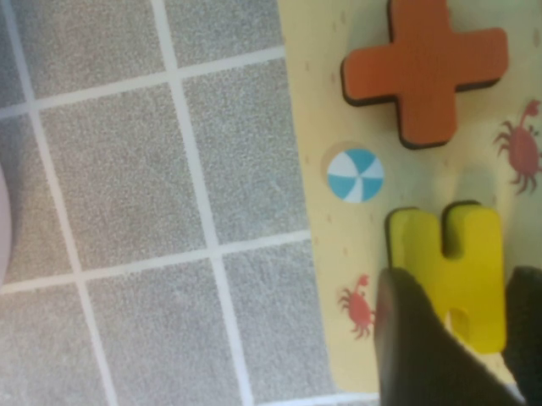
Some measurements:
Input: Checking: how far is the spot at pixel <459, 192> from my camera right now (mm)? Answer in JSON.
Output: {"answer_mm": 121}
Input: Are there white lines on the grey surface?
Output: Yes, white lines form a grid across the grey surface.
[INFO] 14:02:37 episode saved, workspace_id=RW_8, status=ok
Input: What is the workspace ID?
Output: RW_8
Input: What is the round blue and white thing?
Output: It is a picture of a beach ball printed on the board.
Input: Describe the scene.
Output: A pale yellow board decorated with beach-themed pictures lies on a grey surface with a white grid. Raised orange and yellow shapes sit on the board. Dark gripper fingers reach in from the bottom right.
